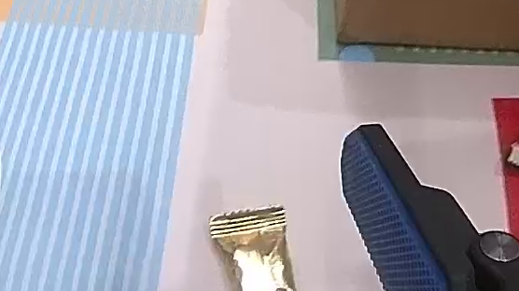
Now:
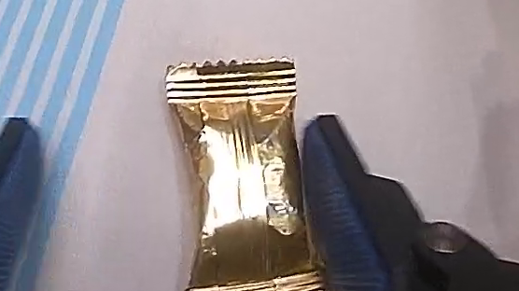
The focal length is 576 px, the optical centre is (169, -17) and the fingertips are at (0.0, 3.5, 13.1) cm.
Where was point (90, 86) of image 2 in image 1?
[162, 231]
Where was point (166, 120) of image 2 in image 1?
[212, 248]
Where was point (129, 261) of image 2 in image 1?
out of view
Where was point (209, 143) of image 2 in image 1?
[238, 259]
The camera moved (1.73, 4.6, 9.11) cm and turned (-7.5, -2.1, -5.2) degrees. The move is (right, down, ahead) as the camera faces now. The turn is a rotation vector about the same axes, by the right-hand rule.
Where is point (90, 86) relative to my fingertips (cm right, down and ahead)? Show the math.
Match in image 1: (162, 231)
Lens distortion: large, but it mostly cancels out here
Corrected for the turn = (162, 231) rotated by (7.5, 2.1, 5.2) degrees = (165, 145)
Parallax in x = 165 − 90 = 75 px
Pixels from centre = 165 − 169 = -4 px
Depth = (focal length × move right − pixels from centre × move ahead) ÷ parallax = (576 × 1.73 − (-4) × 9.11) ÷ 75 = (996.48 − (-36.44)) ÷ 75 = 1032.92 ÷ 75 = 13.8 cm
Right of the camera = (x − centre x) × depth ÷ focal length = (90 − 169) × 13.8 ÷ 576 = -1.9 cm
Down from the camera = (y − centre y) × depth ÷ focal length = (86 − (-17)) × 13.8 ÷ 576 = 2.5 cm
From the fingertips = (right, down, depth) − fingertips = (-1.9, 2.5, 13.8) − (0.0, 3.5, 13.1) = (-1.9, -1.0, 0.7) cm
Between the fingers? maybe
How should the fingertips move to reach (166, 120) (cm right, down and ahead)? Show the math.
Match in image 1: (212, 248)
Lens distortion: too large to triangulate
Estimated depth ≈ 13.3 cm
Right of the camera = (x − centre x) × depth ÷ focal length = (166 − 169) × 13.3 ÷ 576 = -0.1 cm
Down from the camera = (y − centre y) × depth ÷ focal length = (120 − (-17)) × 13.3 ÷ 576 = 3.2 cm
From the fingertips = (right, down, depth) − fingertips = (-0.1, 3.2, 13.3) − (0.0, 3.5, 13.1) = (-0.1, -0.3, 0.2) cm
Between the fingers? yes
